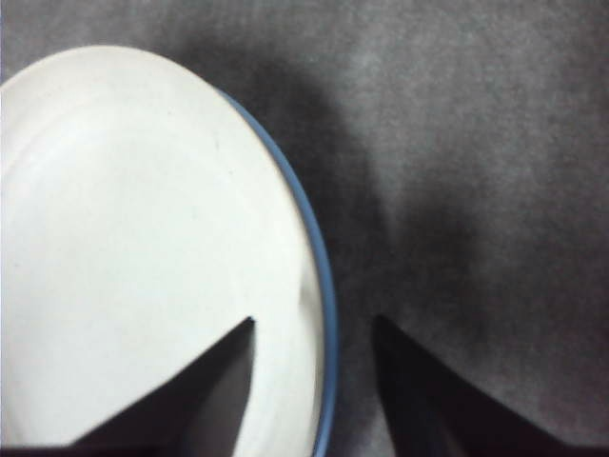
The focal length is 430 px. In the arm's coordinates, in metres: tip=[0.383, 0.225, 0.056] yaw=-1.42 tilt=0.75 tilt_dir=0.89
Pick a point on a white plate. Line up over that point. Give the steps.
White plate: pixel (132, 238)
Where the gripper would land: (315, 330)
Error right in the picture ~ -0.089 m
Error up in the picture ~ 0.033 m
Picture right, in the arm's axes = (cos(yaw), sin(yaw)) = (cos(-1.42), sin(-1.42)) = (0.150, -0.989)
Picture up, in the arm's axes = (-sin(yaw), cos(yaw)) = (0.989, 0.150)
Move = error right * picture right + error up * picture up = -0.089 * (0.150, -0.989) + 0.033 * (0.989, 0.150) = (0.019, 0.093) m
New position = tip + move = (0.383, 0.225) + (0.019, 0.093) = (0.402, 0.318) m
Distance to move = sqrt(0.019**2 + 0.093**2) = 0.095 m
Lined up already (within 0.02 m)? 0.095 >= 0.02, so no
